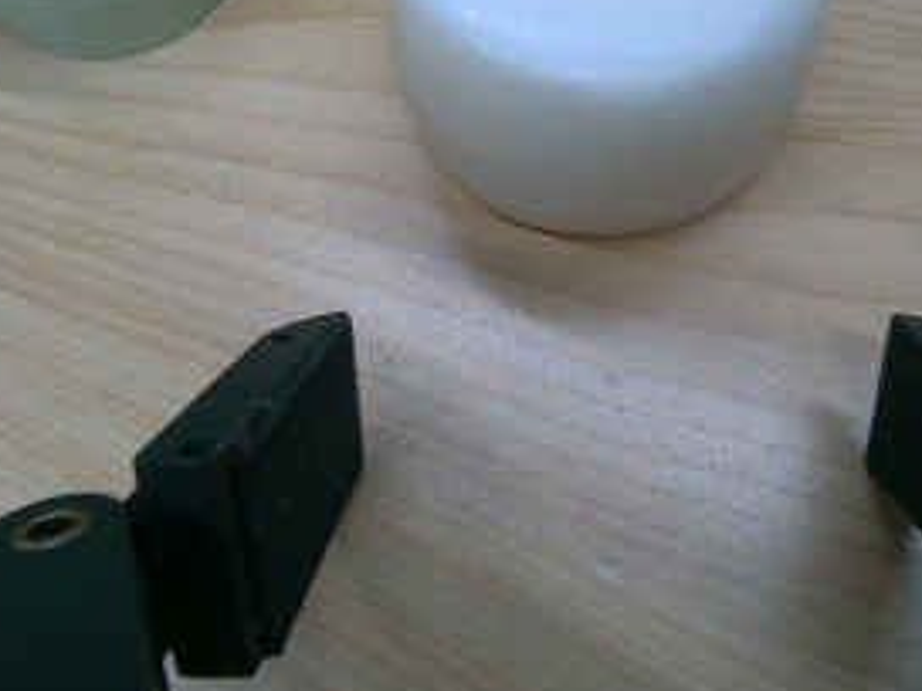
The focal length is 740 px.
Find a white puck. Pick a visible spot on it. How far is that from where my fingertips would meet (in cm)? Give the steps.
Where the fingertips would meet: at (613, 378), depth ≈ 11.2 cm
White puck: at (608, 72), depth ≈ 9.4 cm
Forward = object depth - fingertip depth = 9.4 - 11.2 = -1.8 cm
Right of the fingertips ≈ -0.2 cm
Down from the fingertips ≈ -4.0 cm
Total distance = √(forward² + right² + down²) = √((-1.8)² + (-0.2)² + (-4.0)²) = 4.4 cm
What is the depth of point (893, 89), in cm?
13.9
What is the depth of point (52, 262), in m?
0.121
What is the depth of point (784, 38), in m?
0.098
